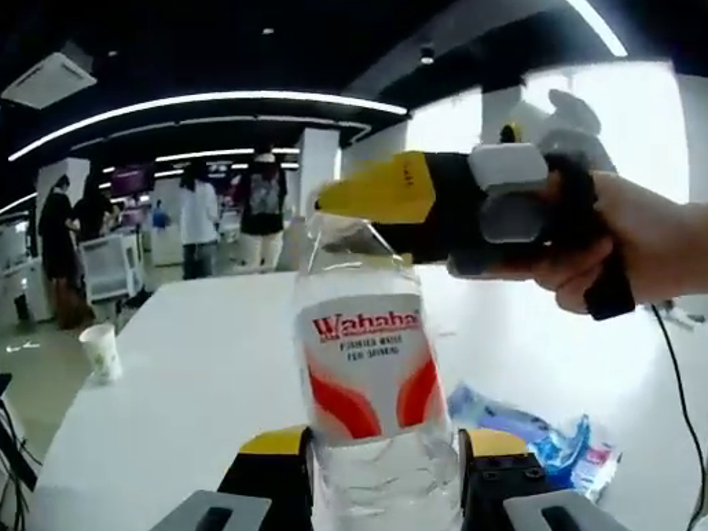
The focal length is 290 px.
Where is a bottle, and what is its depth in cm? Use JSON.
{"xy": [386, 458], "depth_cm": 9.2}
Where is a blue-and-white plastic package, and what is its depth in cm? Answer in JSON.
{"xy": [576, 456], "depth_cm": 20.2}
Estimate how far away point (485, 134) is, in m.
2.742
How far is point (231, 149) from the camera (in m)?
4.460
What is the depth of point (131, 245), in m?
2.225
